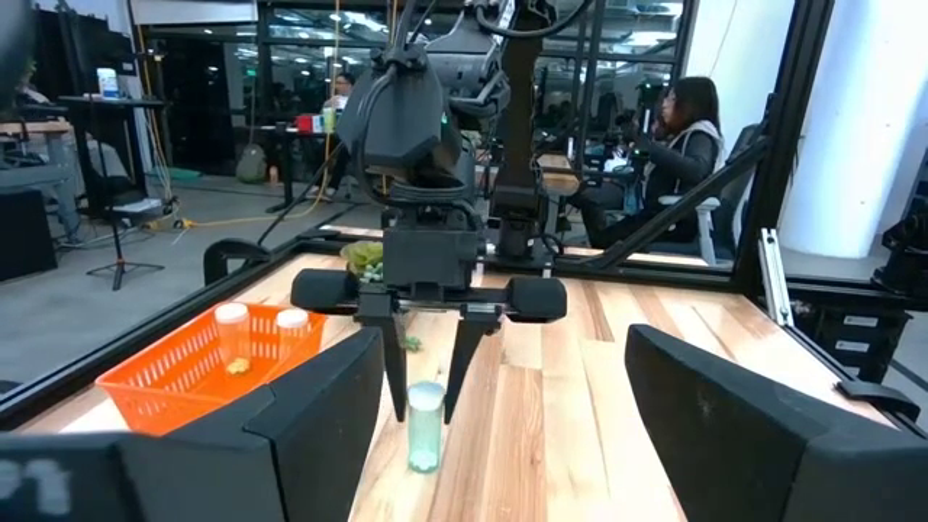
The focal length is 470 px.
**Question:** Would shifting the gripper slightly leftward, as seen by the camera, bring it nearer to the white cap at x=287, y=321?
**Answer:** Yes

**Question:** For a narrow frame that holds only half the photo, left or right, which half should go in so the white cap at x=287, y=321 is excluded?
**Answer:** Right

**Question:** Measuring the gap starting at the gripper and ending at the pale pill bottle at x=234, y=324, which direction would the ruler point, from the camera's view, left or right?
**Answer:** Left

